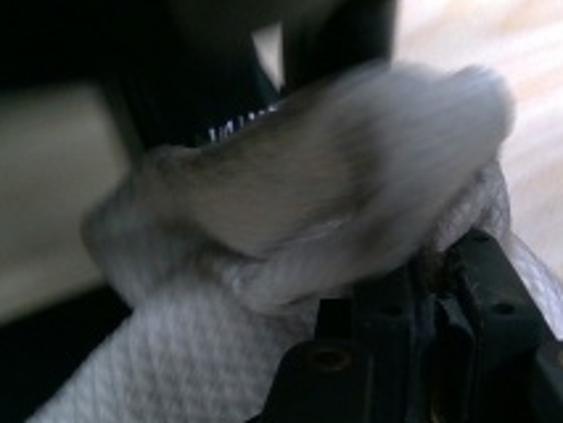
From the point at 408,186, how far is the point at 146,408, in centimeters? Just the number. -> 5.8
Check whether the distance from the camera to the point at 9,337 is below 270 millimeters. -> yep
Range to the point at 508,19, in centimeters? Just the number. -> 18.9
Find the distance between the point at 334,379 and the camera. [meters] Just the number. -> 0.067
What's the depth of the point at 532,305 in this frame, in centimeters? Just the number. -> 7.5
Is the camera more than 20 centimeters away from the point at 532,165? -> nope
